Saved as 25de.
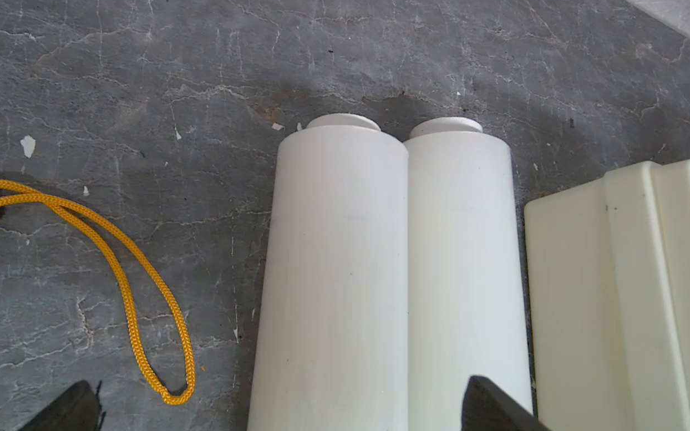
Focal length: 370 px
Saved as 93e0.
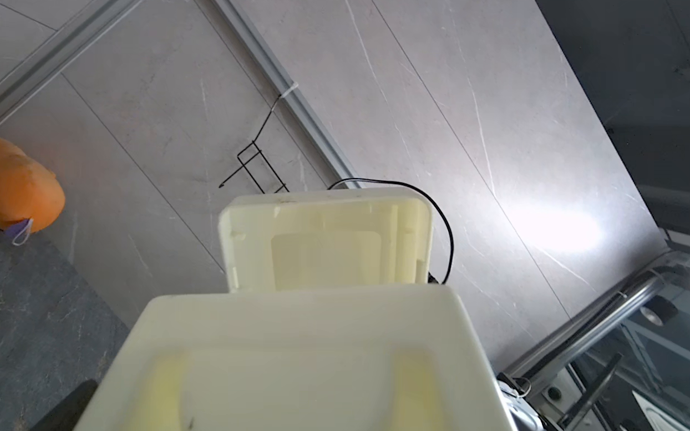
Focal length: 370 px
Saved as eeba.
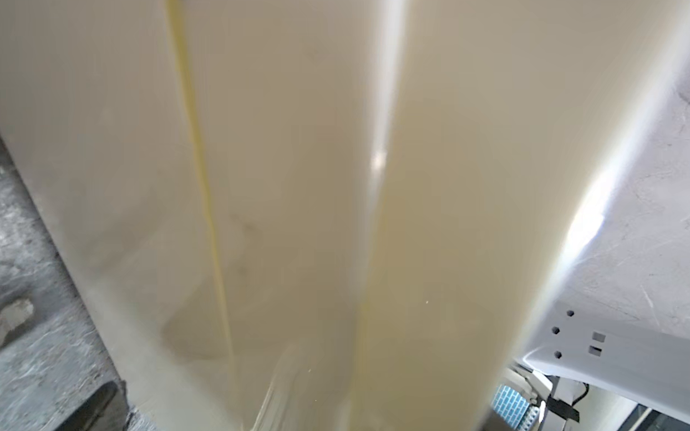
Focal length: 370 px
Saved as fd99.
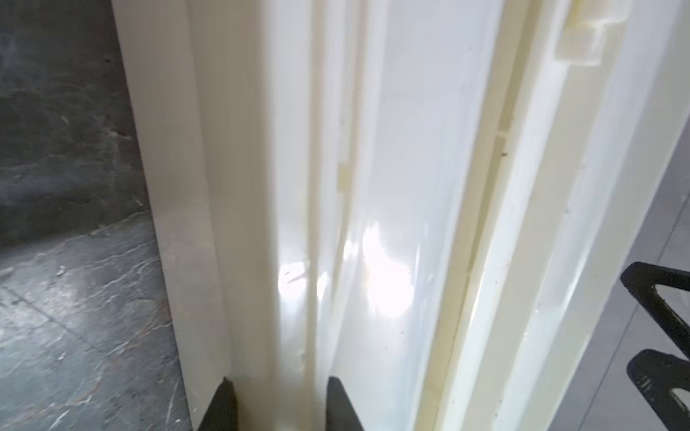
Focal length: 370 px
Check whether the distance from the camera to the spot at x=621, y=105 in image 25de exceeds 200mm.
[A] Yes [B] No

[A] Yes

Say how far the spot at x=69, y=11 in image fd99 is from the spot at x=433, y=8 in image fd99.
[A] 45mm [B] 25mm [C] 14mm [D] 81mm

[D] 81mm

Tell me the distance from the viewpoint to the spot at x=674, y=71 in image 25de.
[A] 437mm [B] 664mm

[A] 437mm

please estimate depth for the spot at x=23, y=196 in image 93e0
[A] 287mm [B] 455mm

[B] 455mm

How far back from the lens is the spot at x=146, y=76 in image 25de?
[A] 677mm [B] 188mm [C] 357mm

[B] 188mm

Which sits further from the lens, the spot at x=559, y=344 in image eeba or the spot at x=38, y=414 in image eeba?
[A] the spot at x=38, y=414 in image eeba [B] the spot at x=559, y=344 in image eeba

[B] the spot at x=559, y=344 in image eeba

